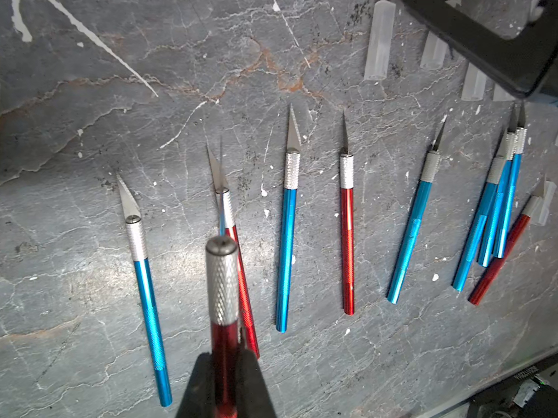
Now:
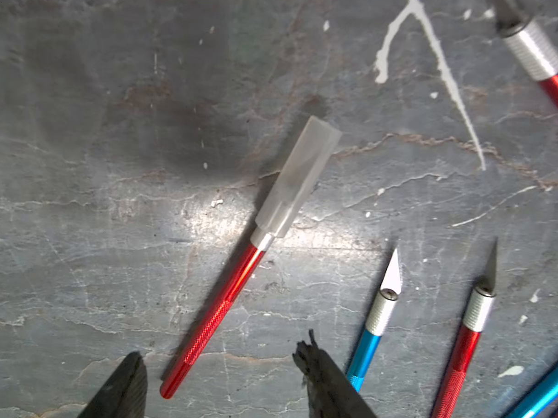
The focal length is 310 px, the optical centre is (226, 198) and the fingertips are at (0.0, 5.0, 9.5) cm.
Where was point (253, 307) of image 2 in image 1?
[13, 274]
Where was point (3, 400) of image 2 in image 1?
out of view
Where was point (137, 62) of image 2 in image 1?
out of view
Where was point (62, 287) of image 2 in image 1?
out of view
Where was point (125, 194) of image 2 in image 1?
out of view
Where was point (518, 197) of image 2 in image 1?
[198, 113]
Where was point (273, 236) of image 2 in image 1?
out of view
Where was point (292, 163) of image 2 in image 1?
out of view
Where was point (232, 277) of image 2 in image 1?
out of view
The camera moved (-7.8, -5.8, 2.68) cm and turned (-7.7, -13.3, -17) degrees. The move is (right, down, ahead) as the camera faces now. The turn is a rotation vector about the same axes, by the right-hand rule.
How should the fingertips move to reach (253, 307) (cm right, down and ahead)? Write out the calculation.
In image 1: (13, 274)
Lens distortion: small
Without the rotation = (13, 274) rotated by (7.7, 13.3, 17) degrees = (102, 178)
Disparity in x = 102 - 253 = -151 px
Pixels from centre = 102 - 226 = -124 px
Depth = (focal length · move right - pixels from centre · move ahead) / disparity = (310 · (-7.8) - (-124) · 2.68) / (-151) = (-2418 - (-332.32)) / (-151) = -2085.68 / (-151) = 13.8 cm
Right of the camera ≈ 1.2 cm
Down from the camera ≈ 4.5 cm
Offset = (right, down, depth) - fingertips = (1.2, 4.5, 13.8) - (0.0, 5.0, 9.5) = (1.2, -0.5, 4.3) cm
Between the fingers? no
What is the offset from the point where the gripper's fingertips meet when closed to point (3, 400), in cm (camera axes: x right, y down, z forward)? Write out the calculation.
In image 1: out of view, so can't triangulate
Estimated depth ≈ 15.8 cm
Right of the camera ≈ -11.4 cm
Down from the camera ≈ 9.7 cm
Offset = (right, down, depth) - fingertips = (-11.4, 9.7, 15.8) - (0.0, 5.0, 9.5) = (-11.4, 4.7, 6.3) cm
Between the fingers? no
